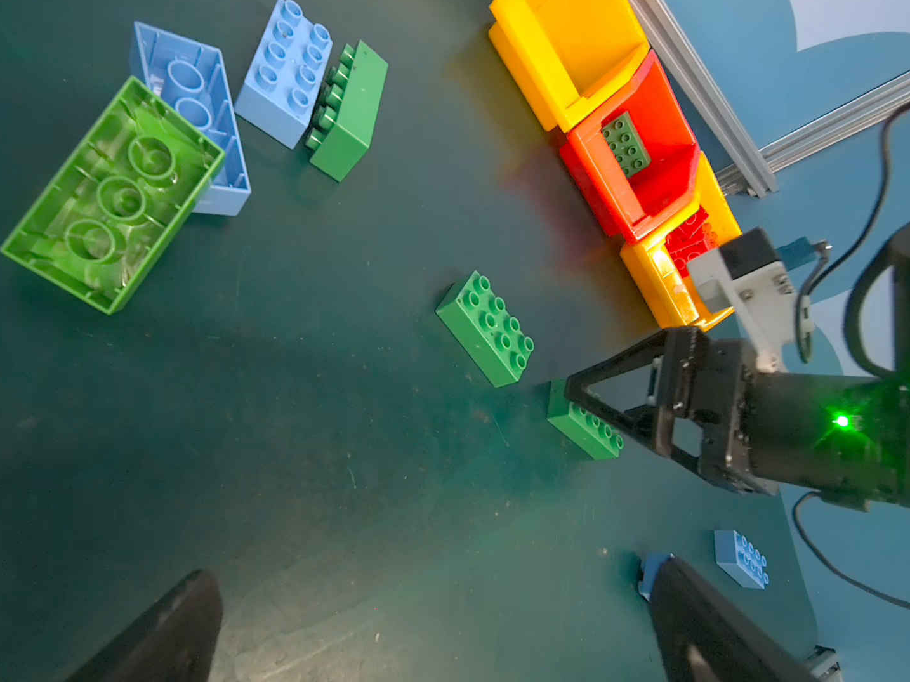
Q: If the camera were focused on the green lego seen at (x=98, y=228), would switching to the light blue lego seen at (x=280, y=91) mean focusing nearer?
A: no
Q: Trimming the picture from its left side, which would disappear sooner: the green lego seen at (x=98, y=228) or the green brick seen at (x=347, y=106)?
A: the green lego
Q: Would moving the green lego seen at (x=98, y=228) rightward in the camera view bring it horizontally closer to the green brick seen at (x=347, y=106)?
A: yes
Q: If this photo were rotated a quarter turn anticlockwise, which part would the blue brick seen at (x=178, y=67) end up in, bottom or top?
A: bottom
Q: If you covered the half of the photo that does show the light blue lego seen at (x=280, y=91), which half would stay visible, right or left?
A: right
